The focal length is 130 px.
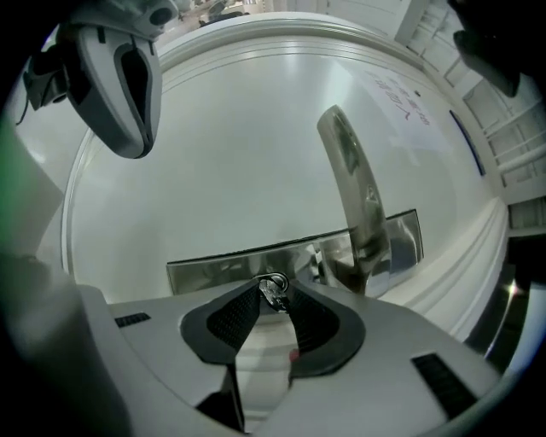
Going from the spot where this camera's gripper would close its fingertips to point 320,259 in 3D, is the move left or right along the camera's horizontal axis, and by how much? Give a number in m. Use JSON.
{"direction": "right", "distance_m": 0.051}

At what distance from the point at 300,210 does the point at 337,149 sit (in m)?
0.072

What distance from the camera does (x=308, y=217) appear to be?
0.437ft

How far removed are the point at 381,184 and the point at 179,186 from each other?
26.2cm

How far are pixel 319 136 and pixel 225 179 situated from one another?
0.130 metres

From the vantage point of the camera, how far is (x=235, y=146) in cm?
15.0

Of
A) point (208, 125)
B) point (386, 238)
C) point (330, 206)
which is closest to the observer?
point (386, 238)

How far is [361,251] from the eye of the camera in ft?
0.226

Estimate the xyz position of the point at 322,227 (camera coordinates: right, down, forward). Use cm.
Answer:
(5.1, 0.9, 13.0)

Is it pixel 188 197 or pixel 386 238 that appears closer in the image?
pixel 386 238

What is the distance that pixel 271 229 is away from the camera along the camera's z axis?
134 millimetres

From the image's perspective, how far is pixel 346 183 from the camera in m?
0.073

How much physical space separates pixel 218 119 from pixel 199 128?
34mm

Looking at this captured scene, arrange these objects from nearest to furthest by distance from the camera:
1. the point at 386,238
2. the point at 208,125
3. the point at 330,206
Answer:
the point at 386,238 < the point at 330,206 < the point at 208,125

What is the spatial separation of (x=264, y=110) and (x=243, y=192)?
13.0cm

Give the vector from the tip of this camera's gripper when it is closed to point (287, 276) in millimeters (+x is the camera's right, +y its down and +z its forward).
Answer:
(20, 3, 10)

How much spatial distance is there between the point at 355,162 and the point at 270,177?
3.62 inches

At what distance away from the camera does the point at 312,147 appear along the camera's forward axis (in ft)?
0.470

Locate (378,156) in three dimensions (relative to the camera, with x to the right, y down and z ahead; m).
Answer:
(0.141, -0.083, 0.136)

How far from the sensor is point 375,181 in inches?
5.22

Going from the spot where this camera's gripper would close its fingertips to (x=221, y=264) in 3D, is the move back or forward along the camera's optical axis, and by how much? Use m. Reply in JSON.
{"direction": "forward", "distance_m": 0.021}

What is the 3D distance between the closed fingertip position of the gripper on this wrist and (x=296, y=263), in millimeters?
33

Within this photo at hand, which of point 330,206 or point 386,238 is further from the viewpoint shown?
point 330,206

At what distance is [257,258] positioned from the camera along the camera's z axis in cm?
12.5

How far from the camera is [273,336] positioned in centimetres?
10.3

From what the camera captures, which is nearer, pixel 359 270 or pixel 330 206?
pixel 359 270

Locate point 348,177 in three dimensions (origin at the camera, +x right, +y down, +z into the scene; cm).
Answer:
(4.6, -2.6, 7.1)
